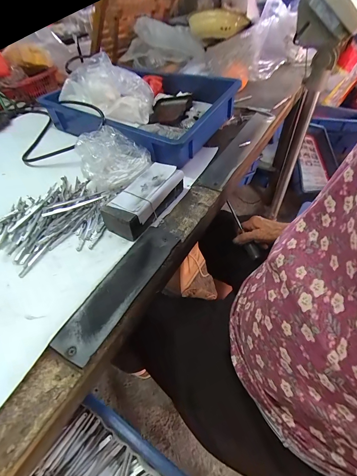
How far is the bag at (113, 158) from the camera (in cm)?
49.5
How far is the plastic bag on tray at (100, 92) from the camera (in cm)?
59.2
